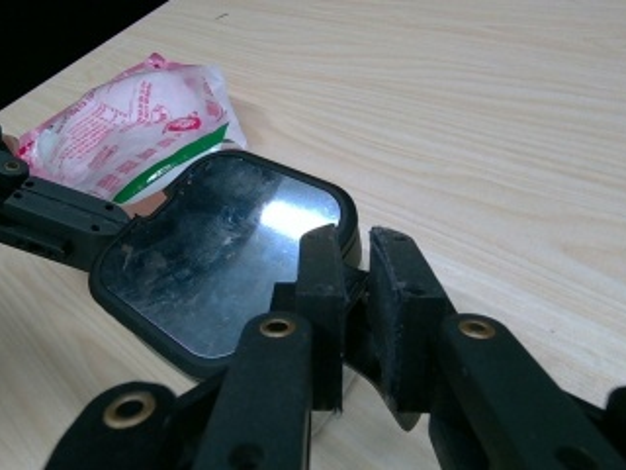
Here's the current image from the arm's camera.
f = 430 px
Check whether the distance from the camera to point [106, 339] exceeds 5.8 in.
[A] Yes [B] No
A
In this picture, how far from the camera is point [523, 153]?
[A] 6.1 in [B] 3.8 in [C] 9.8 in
C
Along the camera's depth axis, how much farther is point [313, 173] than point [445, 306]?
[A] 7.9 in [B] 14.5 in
A
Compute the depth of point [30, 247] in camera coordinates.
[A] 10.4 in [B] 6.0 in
B
